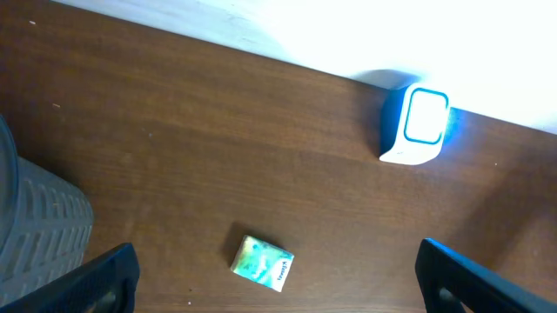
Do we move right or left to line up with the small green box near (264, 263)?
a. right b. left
b

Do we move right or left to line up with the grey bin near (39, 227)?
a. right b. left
b

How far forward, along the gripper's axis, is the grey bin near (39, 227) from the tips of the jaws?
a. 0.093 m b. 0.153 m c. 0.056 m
a

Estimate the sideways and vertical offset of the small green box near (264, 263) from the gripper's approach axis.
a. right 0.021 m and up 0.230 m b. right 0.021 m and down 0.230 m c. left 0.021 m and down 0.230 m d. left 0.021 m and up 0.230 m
c

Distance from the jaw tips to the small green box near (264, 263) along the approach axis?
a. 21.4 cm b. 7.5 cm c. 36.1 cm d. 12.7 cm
a

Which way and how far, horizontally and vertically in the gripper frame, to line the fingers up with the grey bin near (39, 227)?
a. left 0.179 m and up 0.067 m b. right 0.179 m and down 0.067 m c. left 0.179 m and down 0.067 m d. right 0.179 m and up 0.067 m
c

